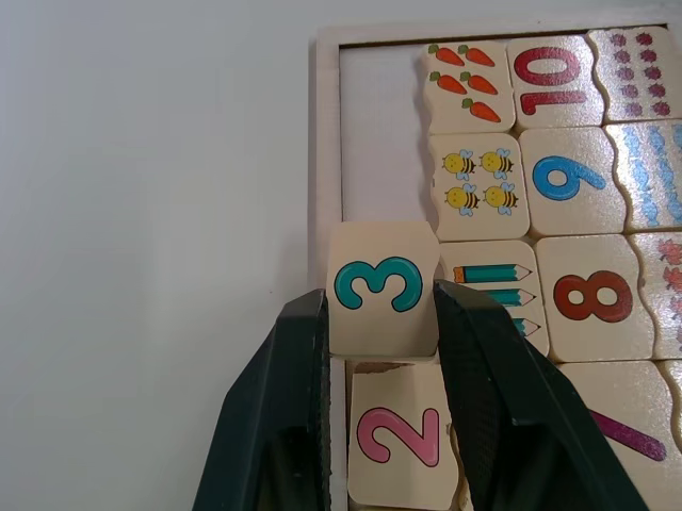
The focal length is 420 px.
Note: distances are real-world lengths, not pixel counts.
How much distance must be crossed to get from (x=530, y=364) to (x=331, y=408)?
65mm

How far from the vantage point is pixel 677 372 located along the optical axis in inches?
4.38

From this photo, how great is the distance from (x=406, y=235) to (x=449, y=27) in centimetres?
10.4

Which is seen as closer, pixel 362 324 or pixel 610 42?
pixel 362 324

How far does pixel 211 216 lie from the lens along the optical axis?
5.54 inches

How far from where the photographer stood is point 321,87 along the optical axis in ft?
0.502

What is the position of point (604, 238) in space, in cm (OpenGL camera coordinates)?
(7.9, 0.5, -12.4)

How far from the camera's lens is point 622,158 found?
130mm

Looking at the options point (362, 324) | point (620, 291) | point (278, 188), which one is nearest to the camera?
point (362, 324)

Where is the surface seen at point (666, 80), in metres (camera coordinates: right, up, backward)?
(0.110, 0.060, -0.139)

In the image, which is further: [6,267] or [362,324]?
[6,267]

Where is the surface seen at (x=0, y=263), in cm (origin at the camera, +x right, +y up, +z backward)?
(-11.8, -0.2, -14.3)

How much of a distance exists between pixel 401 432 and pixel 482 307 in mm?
50

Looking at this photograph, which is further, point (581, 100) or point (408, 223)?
point (581, 100)

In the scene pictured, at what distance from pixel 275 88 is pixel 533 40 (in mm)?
95

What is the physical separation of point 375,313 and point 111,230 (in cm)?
10.1

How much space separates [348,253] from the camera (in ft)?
0.333

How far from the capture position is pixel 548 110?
138 mm

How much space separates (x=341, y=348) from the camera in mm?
95

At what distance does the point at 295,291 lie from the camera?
129 millimetres

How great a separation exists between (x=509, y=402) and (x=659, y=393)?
0.079m

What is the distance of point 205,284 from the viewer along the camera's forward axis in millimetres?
133

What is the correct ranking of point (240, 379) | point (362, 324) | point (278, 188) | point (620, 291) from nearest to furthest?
point (240, 379), point (362, 324), point (620, 291), point (278, 188)
